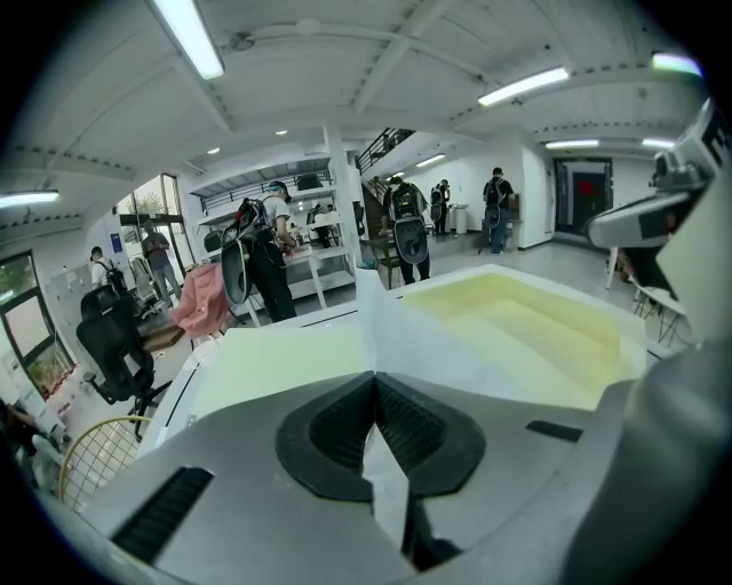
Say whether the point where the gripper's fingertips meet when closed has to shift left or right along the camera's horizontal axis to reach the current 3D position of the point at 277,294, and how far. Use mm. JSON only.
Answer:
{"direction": "left", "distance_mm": 797}

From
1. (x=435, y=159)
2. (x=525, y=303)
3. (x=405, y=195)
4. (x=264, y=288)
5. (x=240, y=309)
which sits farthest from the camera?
(x=435, y=159)

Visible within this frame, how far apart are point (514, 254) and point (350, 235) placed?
353.4 centimetres

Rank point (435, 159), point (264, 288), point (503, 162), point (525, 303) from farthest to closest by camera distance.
point (435, 159), point (503, 162), point (264, 288), point (525, 303)

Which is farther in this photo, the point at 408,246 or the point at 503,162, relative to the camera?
the point at 503,162

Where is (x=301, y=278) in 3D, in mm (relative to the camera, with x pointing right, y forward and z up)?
(-1343, 3225, 253)

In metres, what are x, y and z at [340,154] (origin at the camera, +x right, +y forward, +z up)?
(-0.444, 2.138, 2.014)

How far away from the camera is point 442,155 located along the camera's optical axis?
12.571 feet

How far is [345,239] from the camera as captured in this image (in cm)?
254.8

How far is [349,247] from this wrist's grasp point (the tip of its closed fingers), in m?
2.61

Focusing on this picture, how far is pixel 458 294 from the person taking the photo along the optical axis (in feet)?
0.98

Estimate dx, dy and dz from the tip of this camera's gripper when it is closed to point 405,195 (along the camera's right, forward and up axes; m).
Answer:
(0.352, 1.522, 1.038)

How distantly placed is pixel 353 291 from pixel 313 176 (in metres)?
1.66

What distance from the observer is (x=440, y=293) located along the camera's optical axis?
294mm

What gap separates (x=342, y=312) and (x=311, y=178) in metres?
2.25

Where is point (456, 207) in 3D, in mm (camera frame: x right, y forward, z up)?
(2414, 4264, 2350)

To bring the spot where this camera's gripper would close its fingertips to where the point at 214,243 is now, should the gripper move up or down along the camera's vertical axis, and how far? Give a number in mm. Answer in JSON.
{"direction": "up", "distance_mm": 649}

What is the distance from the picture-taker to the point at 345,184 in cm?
230.0

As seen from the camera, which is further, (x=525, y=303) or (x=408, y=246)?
(x=408, y=246)

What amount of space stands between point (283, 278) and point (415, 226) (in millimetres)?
1380

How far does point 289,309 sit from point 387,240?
4.756 ft

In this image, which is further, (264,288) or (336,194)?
(336,194)

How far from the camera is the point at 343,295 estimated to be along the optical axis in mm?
2415

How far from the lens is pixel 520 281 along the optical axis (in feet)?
0.83

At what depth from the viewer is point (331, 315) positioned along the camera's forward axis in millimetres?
377

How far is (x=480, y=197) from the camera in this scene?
3745 millimetres

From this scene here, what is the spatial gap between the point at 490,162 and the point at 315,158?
4100 mm
